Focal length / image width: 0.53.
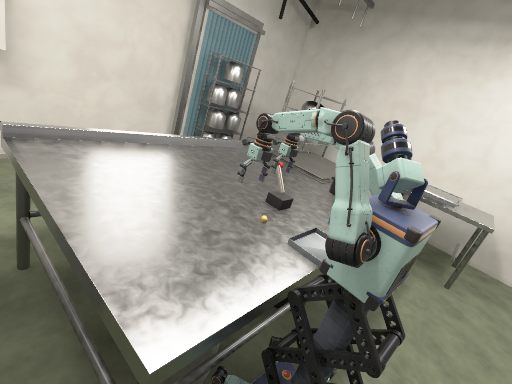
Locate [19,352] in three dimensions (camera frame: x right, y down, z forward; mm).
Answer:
(-1163, 789, 1368)

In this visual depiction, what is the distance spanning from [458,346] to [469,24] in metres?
4.252

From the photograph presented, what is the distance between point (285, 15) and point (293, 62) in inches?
36.08

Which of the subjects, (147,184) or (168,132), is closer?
(147,184)

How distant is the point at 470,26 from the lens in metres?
3.975

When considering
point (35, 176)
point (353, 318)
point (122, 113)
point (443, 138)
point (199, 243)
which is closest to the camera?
point (353, 318)

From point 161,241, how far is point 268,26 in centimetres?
485.0

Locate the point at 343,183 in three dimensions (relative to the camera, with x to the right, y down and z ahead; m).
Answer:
(0.237, -0.023, 0.754)

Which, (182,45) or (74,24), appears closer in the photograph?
(74,24)

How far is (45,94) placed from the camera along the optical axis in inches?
119.22

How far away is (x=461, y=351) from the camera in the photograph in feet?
7.776

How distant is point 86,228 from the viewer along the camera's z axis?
1.012 metres

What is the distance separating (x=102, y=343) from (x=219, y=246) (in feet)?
3.242

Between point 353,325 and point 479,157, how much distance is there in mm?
4408

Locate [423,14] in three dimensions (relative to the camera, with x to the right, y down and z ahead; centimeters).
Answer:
(259.9, -275.4, 431.9)

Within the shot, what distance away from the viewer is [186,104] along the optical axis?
4.138 m

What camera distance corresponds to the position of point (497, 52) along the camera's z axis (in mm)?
3818

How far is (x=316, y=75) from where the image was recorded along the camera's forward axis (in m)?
5.544

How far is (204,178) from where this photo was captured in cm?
180.0

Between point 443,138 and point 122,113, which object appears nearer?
point 122,113

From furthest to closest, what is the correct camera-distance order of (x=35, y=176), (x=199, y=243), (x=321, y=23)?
(x=321, y=23) → (x=35, y=176) → (x=199, y=243)

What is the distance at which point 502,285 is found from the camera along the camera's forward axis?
3.910 m

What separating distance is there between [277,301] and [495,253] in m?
4.533
